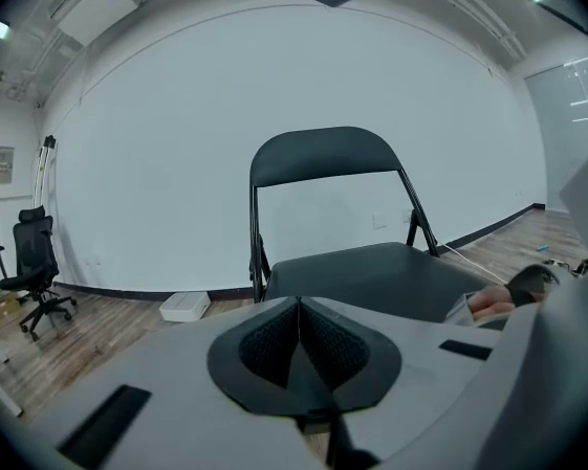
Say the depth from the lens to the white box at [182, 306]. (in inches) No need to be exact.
Approximately 29 in.
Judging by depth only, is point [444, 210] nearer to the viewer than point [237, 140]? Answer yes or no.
No.
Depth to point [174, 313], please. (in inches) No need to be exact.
It's roughly 27 in from the lens.
